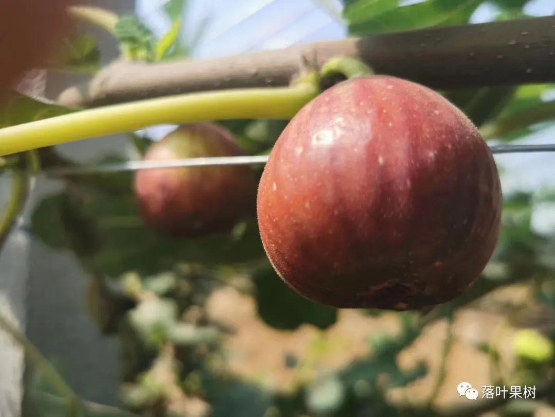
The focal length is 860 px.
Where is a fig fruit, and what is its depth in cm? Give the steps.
Position in the image: (380, 197)
Edges: (257, 202), (500, 194)
Apparent size = sqrt((500 - 257)**2 + (202 - 194)**2) = 243 px
Actual size ~ 5.2 cm
Depth = focal length * actual size / apparent size = 860 * 5.2 / 243 = 18.4 cm
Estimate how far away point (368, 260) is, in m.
0.18
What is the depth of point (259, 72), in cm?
21.9
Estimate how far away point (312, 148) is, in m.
0.18
